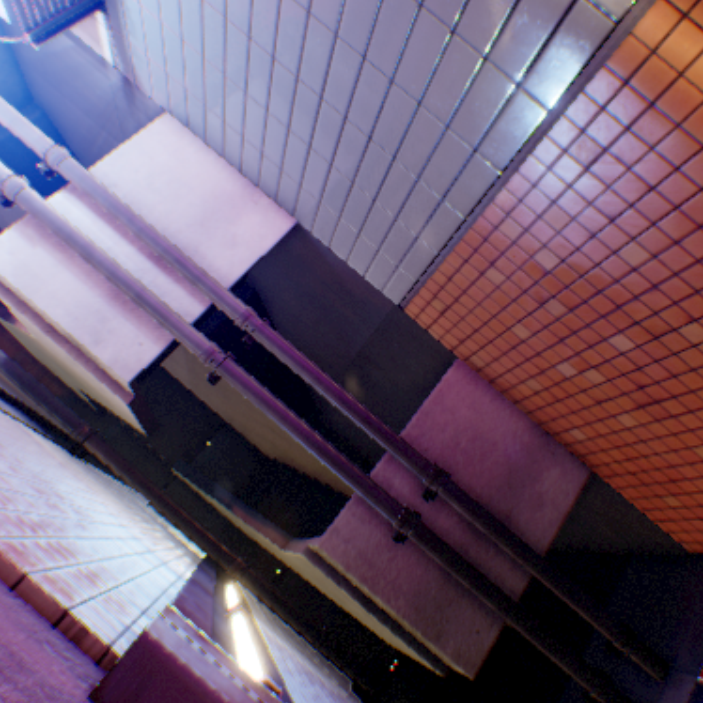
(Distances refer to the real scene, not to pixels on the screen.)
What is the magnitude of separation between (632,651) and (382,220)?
5081mm

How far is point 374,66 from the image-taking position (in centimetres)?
450

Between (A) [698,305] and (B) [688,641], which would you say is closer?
(A) [698,305]

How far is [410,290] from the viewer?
6706 millimetres

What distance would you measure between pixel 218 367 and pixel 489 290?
9.16 feet

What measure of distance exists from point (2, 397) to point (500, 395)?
5.49 metres

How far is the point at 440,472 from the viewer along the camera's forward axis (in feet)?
20.6

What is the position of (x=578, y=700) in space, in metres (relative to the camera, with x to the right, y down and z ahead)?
(2.65, 4.02, 7.07)

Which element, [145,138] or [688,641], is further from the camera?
[145,138]

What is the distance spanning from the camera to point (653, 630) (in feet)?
22.2

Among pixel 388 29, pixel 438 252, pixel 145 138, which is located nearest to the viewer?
pixel 388 29

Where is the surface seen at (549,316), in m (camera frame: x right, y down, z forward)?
(1.83, -0.33, 5.41)

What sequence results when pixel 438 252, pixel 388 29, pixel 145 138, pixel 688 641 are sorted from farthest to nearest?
pixel 145 138 > pixel 688 641 > pixel 438 252 > pixel 388 29

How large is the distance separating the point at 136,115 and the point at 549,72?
6.12 meters

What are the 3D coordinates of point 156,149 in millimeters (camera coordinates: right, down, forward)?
(-2279, -2413, 7134)

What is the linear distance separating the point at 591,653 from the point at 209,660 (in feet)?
23.9

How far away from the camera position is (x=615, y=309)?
4.77 metres

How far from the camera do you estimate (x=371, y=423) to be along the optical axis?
20.6 ft

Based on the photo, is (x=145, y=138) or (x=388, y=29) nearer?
(x=388, y=29)

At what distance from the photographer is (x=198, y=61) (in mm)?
6029

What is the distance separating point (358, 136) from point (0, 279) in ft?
14.4

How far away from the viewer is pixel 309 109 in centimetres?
544

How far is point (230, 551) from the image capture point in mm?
7576
